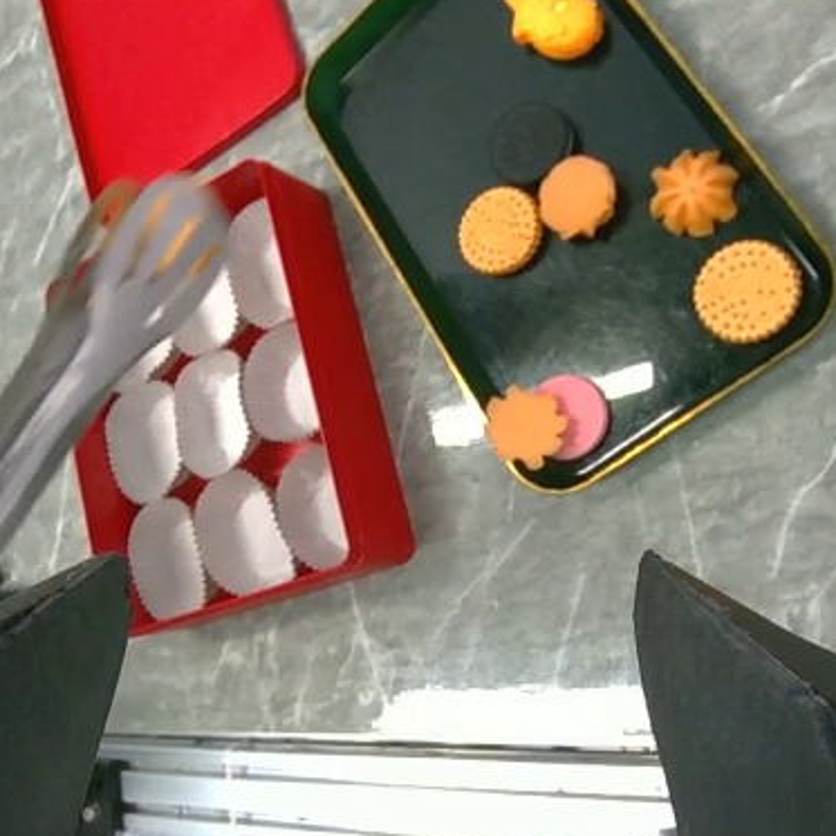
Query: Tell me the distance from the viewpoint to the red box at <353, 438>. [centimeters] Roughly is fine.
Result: approx. 49 centimeters
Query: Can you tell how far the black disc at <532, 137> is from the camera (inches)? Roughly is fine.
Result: approx. 19 inches
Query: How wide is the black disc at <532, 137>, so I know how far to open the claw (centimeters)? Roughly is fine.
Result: approx. 5 centimeters
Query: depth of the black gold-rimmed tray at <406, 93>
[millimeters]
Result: approx. 528 millimeters
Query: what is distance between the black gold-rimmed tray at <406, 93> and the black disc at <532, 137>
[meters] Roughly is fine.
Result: approx. 0.10 meters
